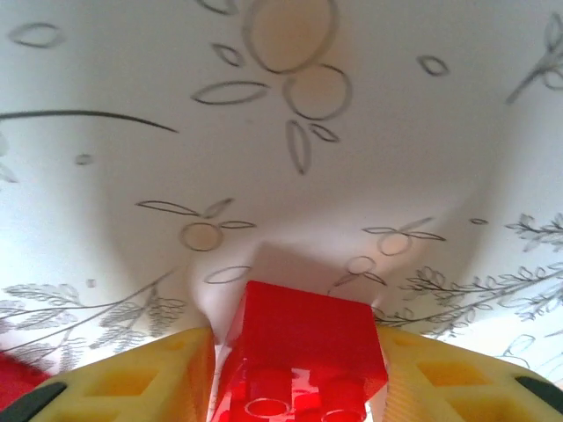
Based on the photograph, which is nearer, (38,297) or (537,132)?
(537,132)

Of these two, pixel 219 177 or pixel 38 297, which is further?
pixel 38 297

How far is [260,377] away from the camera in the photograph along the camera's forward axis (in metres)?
0.07

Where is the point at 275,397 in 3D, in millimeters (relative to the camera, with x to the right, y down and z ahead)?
(-2, 35, 64)

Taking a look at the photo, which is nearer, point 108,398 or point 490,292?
point 108,398

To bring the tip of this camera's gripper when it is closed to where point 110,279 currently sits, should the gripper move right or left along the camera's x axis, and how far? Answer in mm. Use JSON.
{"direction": "left", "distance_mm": 41}

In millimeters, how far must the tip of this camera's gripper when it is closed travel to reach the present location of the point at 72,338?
60

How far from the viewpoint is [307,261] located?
7.5 centimetres

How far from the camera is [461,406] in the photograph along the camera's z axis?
58 mm

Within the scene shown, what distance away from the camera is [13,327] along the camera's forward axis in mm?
91

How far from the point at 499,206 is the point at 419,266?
0.067 feet

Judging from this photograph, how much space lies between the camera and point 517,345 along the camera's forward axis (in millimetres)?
96

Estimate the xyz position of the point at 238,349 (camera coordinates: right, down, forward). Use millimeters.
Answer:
(-9, 29, 71)

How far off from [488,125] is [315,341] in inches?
2.07

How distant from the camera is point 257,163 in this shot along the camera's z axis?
6.0cm

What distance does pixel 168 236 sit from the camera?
0.07 metres

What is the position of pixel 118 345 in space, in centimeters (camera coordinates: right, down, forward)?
(-4.7, 3.8, 9.6)

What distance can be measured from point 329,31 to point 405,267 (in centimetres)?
5.2

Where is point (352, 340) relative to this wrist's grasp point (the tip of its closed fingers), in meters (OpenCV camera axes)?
(0.014, -0.007, -0.018)

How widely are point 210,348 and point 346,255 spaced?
42 millimetres

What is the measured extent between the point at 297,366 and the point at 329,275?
2.0 centimetres

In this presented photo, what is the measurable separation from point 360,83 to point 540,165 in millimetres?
37

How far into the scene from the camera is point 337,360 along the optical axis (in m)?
0.07

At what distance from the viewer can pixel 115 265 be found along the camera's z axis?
76 millimetres
